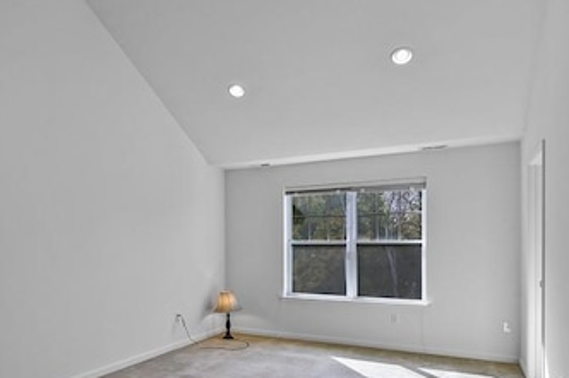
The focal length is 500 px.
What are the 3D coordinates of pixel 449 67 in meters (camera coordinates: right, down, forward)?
(1.32, -0.97, 4.53)

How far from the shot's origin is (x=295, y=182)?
659 centimetres

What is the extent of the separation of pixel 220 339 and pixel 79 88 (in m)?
3.44

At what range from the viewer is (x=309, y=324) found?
20.7 ft

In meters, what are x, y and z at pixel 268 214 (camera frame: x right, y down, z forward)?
(-0.24, 0.36, 6.65)

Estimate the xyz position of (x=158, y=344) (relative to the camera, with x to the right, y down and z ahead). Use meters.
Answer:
(-1.38, 1.70, 5.20)

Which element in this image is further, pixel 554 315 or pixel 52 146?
pixel 52 146

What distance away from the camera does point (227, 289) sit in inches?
264

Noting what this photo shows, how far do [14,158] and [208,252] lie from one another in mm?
3068

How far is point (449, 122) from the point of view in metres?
5.15

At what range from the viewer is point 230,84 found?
5.04 metres

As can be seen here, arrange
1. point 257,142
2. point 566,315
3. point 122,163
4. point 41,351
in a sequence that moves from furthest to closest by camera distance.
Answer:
1. point 257,142
2. point 122,163
3. point 41,351
4. point 566,315

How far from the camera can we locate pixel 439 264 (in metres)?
5.79

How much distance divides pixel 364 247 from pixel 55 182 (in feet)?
12.2

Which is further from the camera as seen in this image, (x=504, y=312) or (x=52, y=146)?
(x=504, y=312)

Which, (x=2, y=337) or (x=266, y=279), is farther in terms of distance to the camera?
(x=266, y=279)

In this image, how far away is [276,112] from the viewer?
5.29 meters

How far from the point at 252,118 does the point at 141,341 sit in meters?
2.62

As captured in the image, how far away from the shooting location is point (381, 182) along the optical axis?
6.13m

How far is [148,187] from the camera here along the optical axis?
5215mm

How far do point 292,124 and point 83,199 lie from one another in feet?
7.48

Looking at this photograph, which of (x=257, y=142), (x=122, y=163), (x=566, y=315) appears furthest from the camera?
(x=257, y=142)

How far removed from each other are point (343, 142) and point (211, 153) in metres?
1.62
